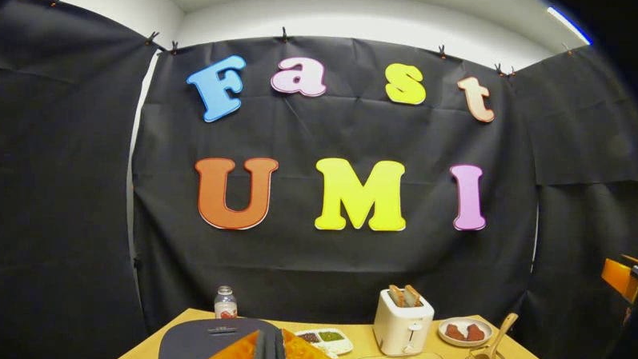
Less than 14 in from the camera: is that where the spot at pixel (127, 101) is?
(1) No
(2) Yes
1
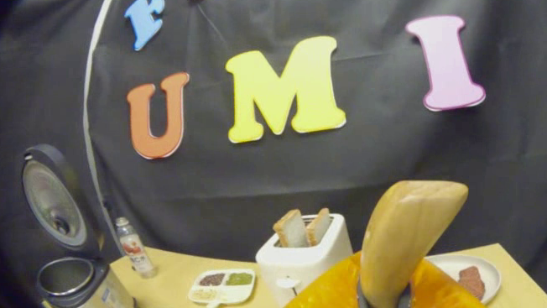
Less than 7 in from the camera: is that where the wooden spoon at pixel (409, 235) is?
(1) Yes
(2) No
1
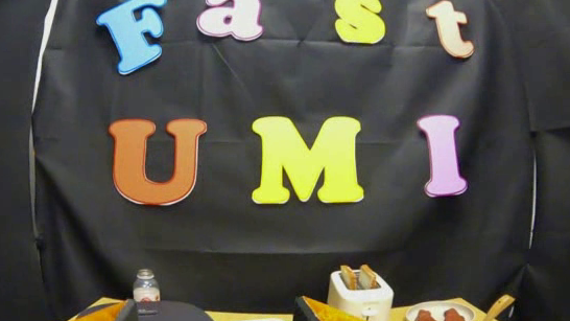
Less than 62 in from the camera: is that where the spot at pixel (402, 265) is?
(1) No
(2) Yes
2
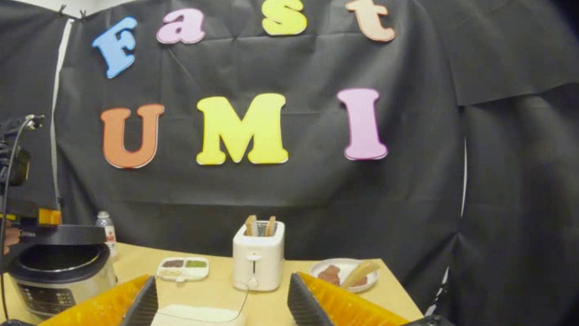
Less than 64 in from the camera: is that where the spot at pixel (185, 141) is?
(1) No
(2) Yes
2
